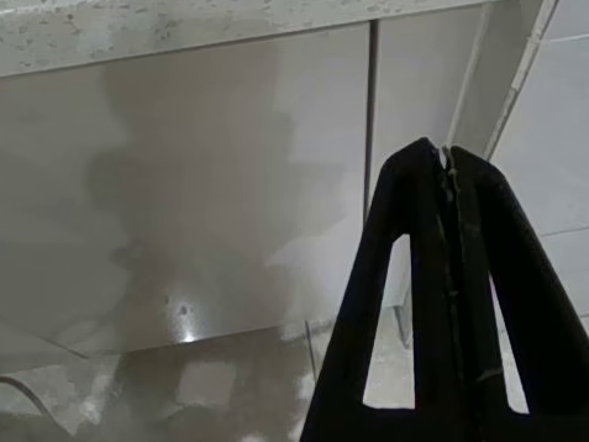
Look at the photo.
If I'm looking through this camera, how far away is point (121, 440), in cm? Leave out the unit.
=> 107.0
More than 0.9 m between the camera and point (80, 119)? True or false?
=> false
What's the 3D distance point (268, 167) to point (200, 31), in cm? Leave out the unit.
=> 18.9
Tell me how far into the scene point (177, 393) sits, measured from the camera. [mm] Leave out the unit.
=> 1073
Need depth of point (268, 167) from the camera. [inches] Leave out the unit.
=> 19.2
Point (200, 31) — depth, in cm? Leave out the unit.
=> 30.3
